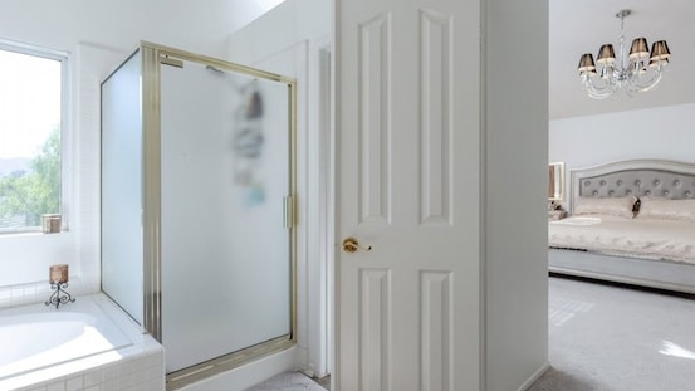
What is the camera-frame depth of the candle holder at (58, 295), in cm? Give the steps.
Edge pixels: (45, 300), (75, 300)
True size across the view ≈ 17.2 cm
Apparent size = 75 - 45 = 30 px
Focal length ≈ 390 px
Distance = focal length × true size / apparent size = 390 × 17.2 / 30 = 223.6 cm
